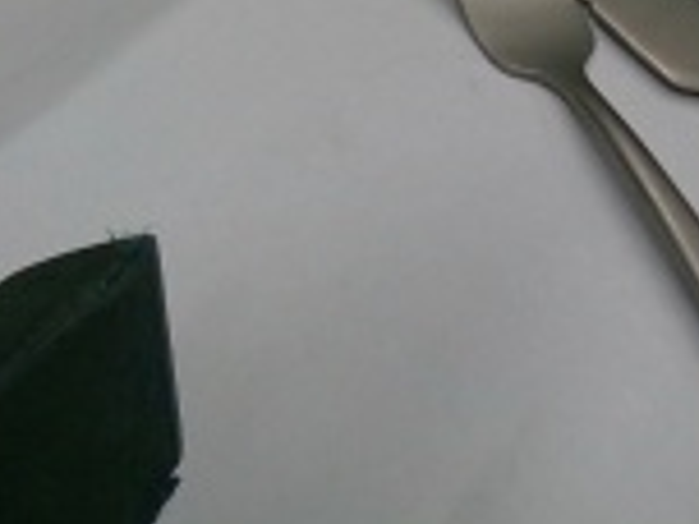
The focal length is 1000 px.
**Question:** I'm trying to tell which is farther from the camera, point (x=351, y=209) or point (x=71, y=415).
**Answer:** I'd go with point (x=351, y=209).

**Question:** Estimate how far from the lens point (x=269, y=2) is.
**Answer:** 20.9 centimetres.

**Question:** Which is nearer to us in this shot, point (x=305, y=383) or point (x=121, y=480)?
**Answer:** Point (x=121, y=480) is nearer the lens.

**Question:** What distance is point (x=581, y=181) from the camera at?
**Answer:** It's 17.6 centimetres away.

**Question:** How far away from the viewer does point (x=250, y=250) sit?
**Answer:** The depth is 17.2 centimetres.

